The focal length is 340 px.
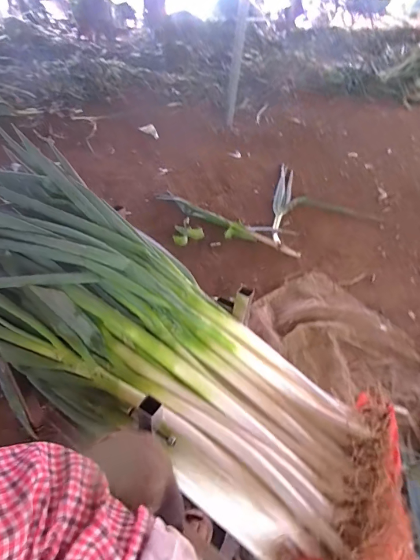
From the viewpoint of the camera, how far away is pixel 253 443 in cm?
52.0

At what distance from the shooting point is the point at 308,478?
50.3 centimetres

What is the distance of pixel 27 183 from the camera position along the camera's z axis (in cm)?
63.3

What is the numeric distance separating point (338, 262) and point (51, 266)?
1.207 meters

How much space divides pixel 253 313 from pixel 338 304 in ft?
1.017

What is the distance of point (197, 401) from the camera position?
0.532 m

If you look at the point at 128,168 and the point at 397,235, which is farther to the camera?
the point at 128,168

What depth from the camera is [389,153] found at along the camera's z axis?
7.801ft

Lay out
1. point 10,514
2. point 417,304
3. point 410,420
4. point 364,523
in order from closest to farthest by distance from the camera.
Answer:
point 10,514 < point 364,523 < point 410,420 < point 417,304

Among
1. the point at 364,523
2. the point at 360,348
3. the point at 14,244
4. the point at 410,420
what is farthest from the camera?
the point at 360,348

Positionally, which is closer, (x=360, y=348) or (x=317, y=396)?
(x=317, y=396)

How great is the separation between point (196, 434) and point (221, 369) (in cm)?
13.1

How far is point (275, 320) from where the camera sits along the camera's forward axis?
1175mm

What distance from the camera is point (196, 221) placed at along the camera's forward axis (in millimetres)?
1604

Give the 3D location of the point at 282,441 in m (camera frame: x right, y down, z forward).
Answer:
(0.104, 0.242, 0.539)

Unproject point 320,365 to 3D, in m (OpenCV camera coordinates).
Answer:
(0.325, 0.255, 1.080)

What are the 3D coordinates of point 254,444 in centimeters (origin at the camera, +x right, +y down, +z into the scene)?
(6.1, 24.0, 52.0)

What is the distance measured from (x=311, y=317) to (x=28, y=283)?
0.939 metres

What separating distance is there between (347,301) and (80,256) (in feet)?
3.361

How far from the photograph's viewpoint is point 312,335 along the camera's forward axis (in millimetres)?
1129

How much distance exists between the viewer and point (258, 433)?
1.757 ft

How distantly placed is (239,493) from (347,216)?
4.926 feet

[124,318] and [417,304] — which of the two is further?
[417,304]
